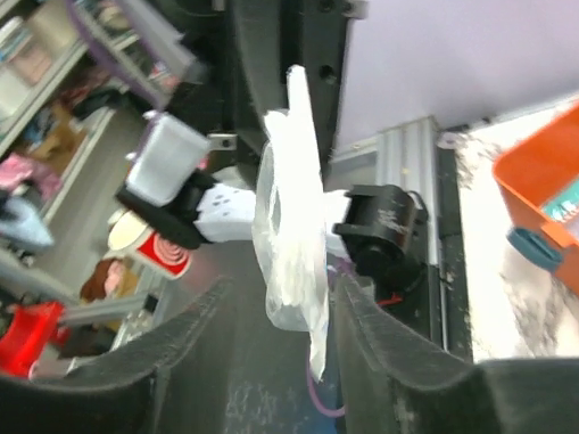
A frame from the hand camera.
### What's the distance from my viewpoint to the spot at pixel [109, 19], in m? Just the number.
2.198

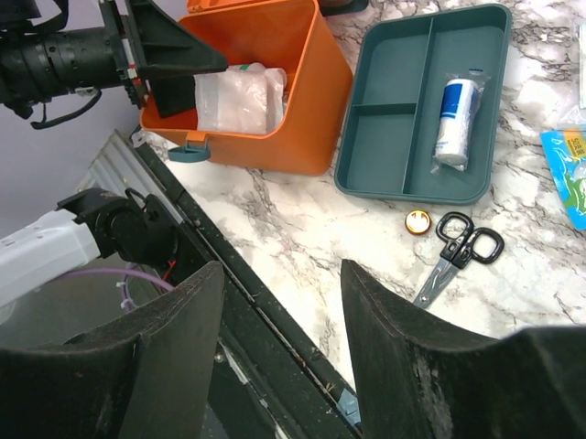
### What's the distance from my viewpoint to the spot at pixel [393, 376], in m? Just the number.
0.068

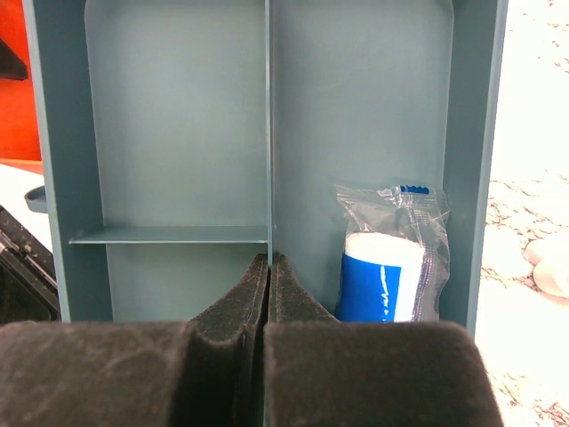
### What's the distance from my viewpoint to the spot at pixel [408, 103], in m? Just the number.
0.138

